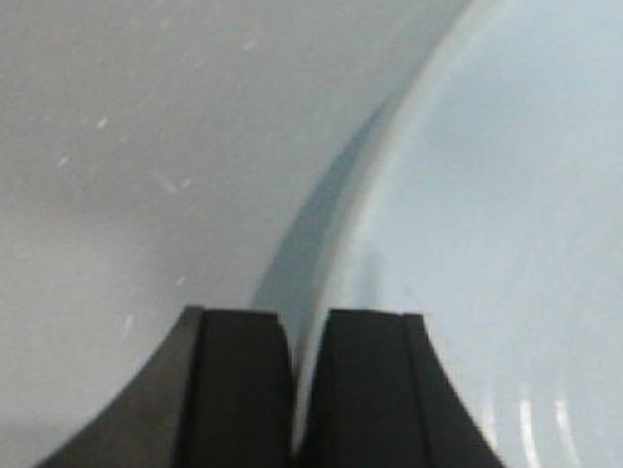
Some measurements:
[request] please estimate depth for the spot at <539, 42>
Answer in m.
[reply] 0.137 m.
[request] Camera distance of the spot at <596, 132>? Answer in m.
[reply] 0.144 m.
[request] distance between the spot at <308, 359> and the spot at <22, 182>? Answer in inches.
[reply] 2.2 in.
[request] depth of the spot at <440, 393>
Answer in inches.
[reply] 3.8 in.
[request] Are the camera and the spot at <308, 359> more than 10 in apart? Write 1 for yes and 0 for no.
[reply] 0
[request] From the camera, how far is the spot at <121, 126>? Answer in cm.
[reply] 14.7 cm.
